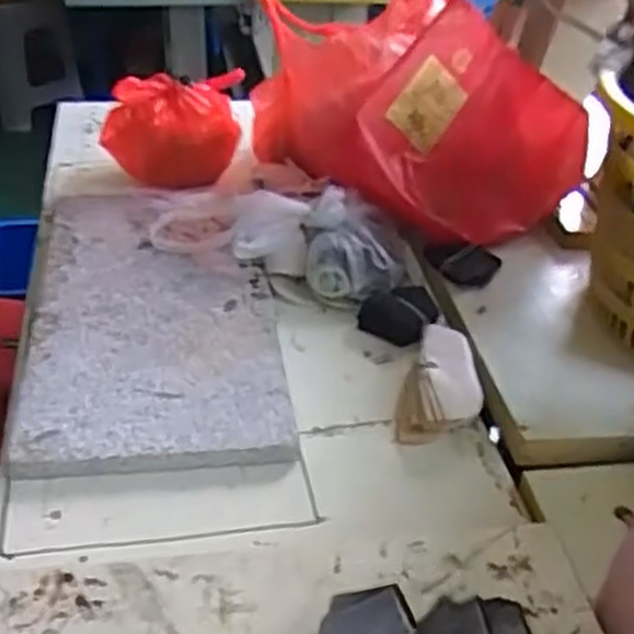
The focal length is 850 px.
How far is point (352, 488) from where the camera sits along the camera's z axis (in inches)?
34.65

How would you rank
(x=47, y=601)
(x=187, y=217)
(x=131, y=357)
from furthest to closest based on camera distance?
(x=187, y=217) > (x=131, y=357) > (x=47, y=601)

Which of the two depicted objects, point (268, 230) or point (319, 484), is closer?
point (319, 484)

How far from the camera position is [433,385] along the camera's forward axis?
94.2 cm

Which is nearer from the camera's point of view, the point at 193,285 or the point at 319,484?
the point at 319,484

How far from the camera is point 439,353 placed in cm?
100.1

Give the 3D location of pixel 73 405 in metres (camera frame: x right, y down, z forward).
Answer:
(-0.266, 0.097, 0.934)

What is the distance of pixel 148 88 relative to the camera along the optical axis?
1.317 meters

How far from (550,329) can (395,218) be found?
0.271 meters

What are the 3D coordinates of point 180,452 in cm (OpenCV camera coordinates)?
(-14.2, 14.1, 88.3)

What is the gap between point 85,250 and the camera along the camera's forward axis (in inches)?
47.32

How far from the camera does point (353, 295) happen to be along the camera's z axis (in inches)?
44.40

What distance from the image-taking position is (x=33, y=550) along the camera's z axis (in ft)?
2.612

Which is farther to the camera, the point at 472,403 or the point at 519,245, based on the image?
the point at 519,245

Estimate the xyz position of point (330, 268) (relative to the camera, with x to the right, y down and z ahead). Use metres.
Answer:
(0.017, -0.064, 1.143)

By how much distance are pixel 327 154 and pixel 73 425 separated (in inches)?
22.49

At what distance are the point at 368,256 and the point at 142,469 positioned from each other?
430 mm

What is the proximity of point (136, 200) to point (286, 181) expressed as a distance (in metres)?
0.244

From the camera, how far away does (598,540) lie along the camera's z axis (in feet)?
2.750

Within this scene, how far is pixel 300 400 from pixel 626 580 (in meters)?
0.413

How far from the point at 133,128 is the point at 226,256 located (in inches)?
11.74

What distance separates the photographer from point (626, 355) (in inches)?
41.27

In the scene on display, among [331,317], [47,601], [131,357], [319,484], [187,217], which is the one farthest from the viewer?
[187,217]
